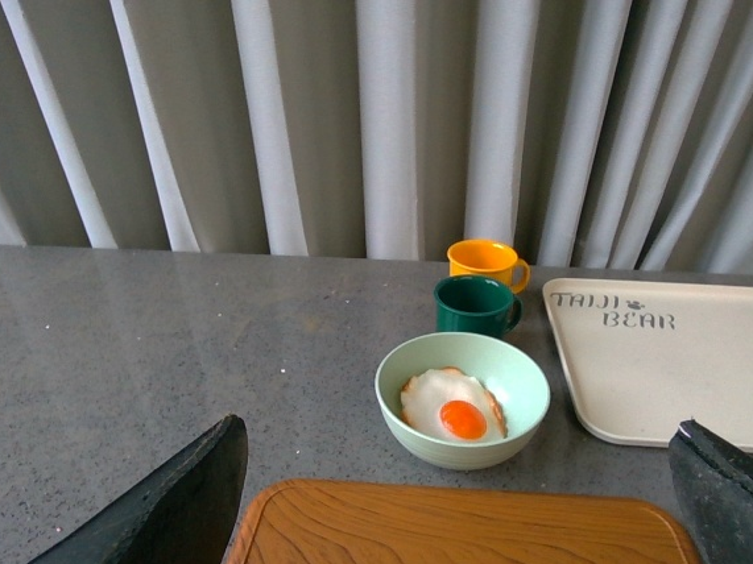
### how far sideways is the green bowl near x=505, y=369 from the tool tip
I need it in cm.
right by 7.5

### Which direction, left or right, aligns the end effector with the wooden cutting board near x=330, y=554?
left

### Moving forward 37 centimeters along where it's aimed, does the hand stay short of the green bowl? (Y/N)
N

